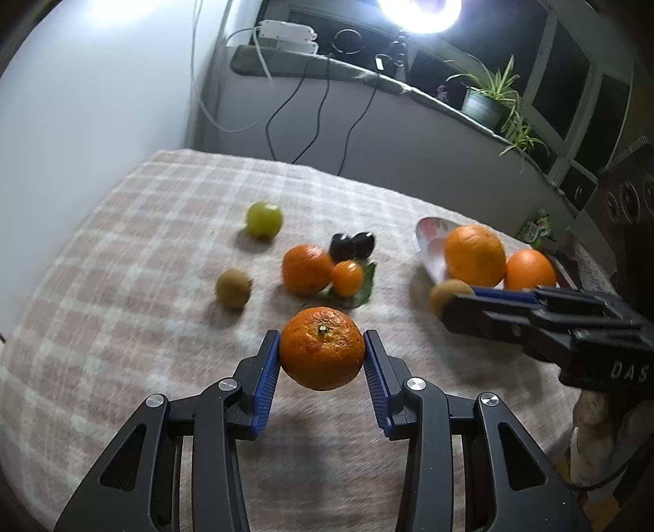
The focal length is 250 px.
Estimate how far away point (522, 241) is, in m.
0.785
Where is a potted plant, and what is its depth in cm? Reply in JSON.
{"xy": [489, 102], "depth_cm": 49.9}
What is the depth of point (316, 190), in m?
0.306
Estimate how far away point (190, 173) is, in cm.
26.4
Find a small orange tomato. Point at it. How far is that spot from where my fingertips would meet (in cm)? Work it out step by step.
Where the fingertips would meet: pixel (321, 337), depth ≈ 13.1 cm
Small orange tomato: pixel (348, 272), depth ≈ 18.5 cm
Ahead = object depth - fingertip depth = 18.5 - 13.1 = 5.4 cm
Right of the fingertips ≈ 1.9 cm
Down from the fingertips ≈ -3.5 cm
Total distance = √(ahead² + right² + down²) = √(5.4² + 1.9² + (-3.5)²) = 6.7 cm
